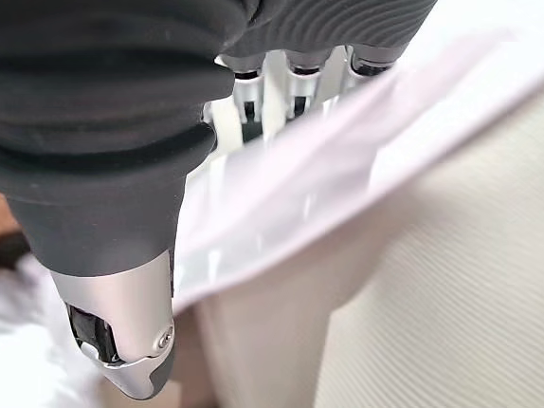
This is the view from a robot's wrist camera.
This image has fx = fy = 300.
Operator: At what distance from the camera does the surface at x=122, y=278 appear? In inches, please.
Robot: 2.6
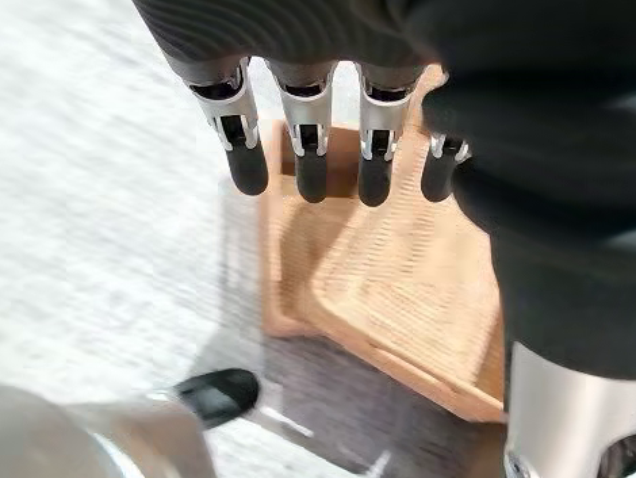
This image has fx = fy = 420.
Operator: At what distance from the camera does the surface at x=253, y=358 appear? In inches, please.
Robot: 22.4
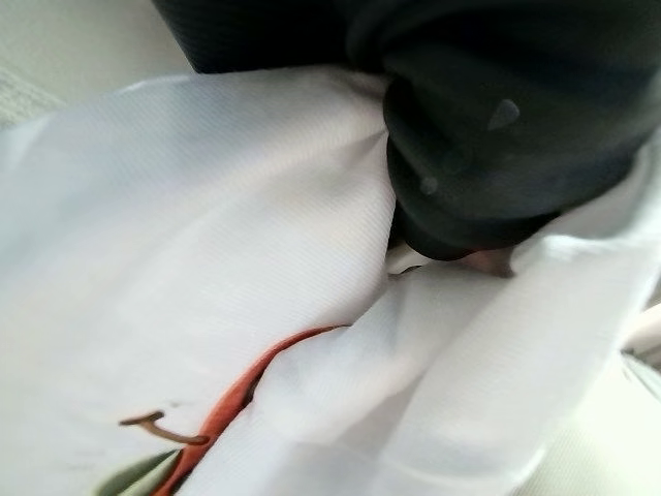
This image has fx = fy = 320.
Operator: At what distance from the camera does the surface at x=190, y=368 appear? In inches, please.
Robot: 3.4
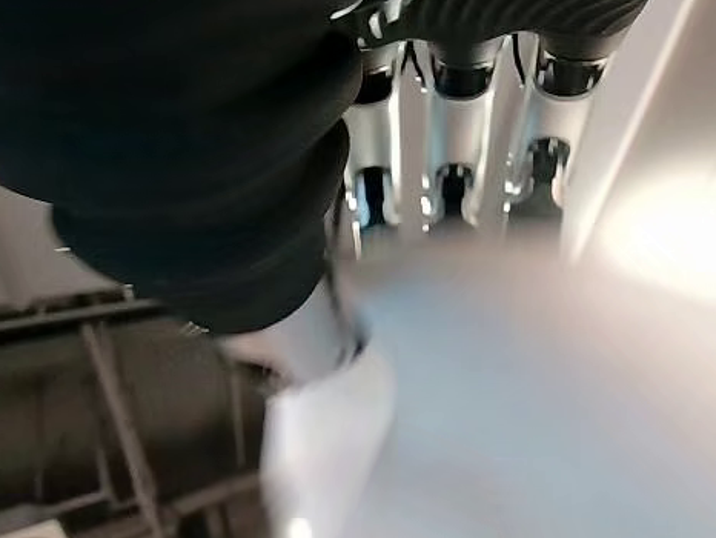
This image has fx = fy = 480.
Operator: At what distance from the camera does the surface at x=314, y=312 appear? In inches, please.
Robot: 3.7
